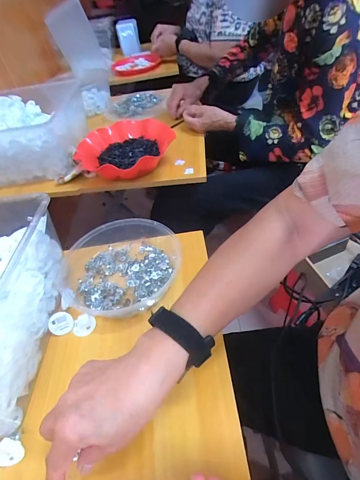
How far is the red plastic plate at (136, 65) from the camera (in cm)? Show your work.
Opposite edges: (112, 71), (160, 58)
True span ≈ 23.8 cm
Apparent span = √((160 - 112)² + (71 - 58)²) = 50 px
Focal length ≈ 290 px
Depth = focal length × true span / apparent span = 290 × 23.8 / 50 = 138.0 cm
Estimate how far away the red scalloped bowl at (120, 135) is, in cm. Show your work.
Opposite edges: (76, 146), (172, 141)
True span ≈ 22.7 cm
Apparent span = √((172 - 76)² + (146 - 141)²) = 96 px
Depth = focal length × true span / apparent span = 290 × 22.7 / 96 = 68.6 cm
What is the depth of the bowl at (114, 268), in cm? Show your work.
Opposite edges: (64, 265), (181, 265)
True span ≈ 18.9 cm
Apparent span = 181 - 64 = 117 px
Depth = focal length × true span / apparent span = 290 × 18.9 / 117 = 46.8 cm
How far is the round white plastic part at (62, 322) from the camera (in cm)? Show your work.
Opposite edges: (48, 323), (73, 323)
True span ≈ 3.7 cm
Apparent span = 73 - 48 = 25 px
Depth = focal length × true span / apparent span = 290 × 3.7 / 25 = 42.9 cm
